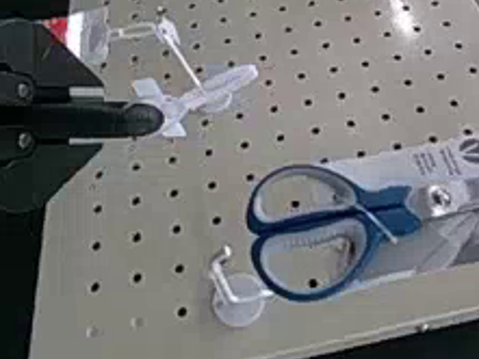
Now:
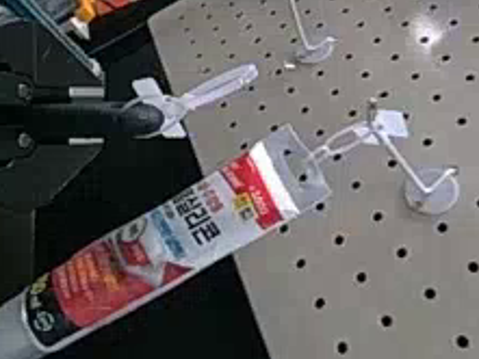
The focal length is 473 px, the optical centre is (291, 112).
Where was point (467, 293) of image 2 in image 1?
[194, 166]
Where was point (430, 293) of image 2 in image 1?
[174, 160]
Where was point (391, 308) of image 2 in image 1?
[143, 161]
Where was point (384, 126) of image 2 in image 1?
[167, 31]
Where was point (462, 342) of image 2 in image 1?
[174, 194]
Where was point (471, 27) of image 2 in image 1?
out of view
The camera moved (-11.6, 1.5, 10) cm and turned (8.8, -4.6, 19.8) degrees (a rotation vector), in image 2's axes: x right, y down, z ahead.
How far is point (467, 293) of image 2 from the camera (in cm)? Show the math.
Same point in image 1: (194, 166)
Lens distortion: small
Without the rotation = (194, 166) rotated by (-8.8, 4.6, -19.8) degrees = (267, 263)
Disparity in x = 267 − 467 = -200 px
Pixels from centre = 267 − 291 = -24 px
Depth = (focal length × move right − pixels from centre × move ahead) ÷ disparity = (473 × (-11.6) − (-24) × 10) ÷ (-200) = (-5486.8 − (-240)) ÷ (-200) = -5246.8 ÷ (-200) = 26.2 cm
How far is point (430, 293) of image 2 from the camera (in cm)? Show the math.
Same point in image 1: (174, 160)
Lens distortion: small
Without the rotation = (174, 160) rotated by (-8.8, 4.6, -19.8) degrees = (246, 264)
Disparity in x = 246 − 430 = -184 px
Pixels from centre = 246 − 291 = -45 px
Depth = (focal length × move right − pixels from centre × move ahead) ÷ disparity = (473 × (-11.6) − (-45) × 10) ÷ (-184) = (-5486.8 − (-450)) ÷ (-184) = -5036.8 ÷ (-184) = 27.4 cm
